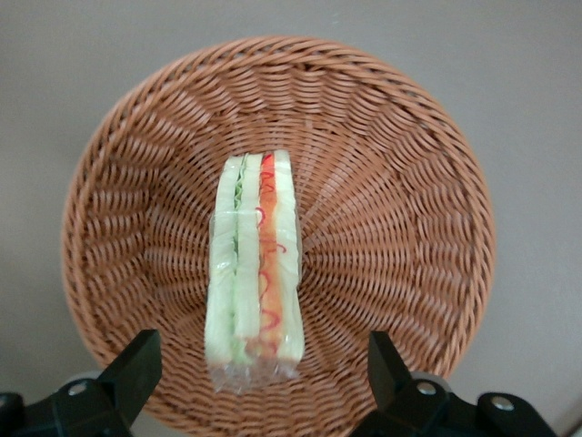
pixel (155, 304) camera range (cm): 28
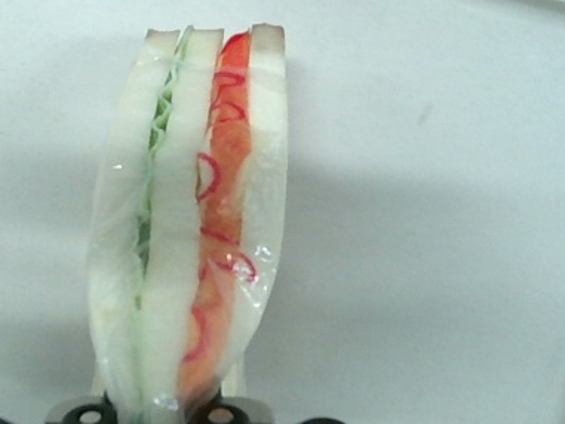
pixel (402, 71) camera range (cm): 24
